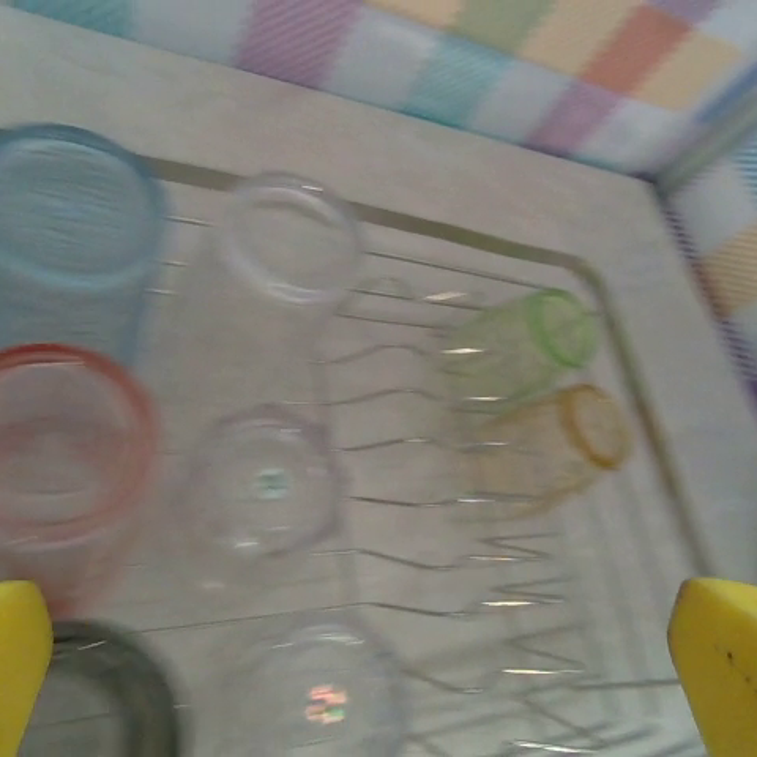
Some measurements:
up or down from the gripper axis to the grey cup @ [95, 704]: Down.
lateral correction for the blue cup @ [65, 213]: Left.
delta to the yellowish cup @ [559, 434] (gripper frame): Right: 4.8 inches, down: 4.7 inches, forward: 9.8 inches.
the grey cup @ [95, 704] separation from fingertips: 9.9 inches.
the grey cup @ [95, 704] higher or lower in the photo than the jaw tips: Lower.
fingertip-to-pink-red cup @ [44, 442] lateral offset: Left: 3.4 inches.
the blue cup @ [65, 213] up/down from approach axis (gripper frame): Up: 1.3 inches.
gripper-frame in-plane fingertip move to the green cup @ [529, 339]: Right: 4.3 inches, down: 3.0 inches.
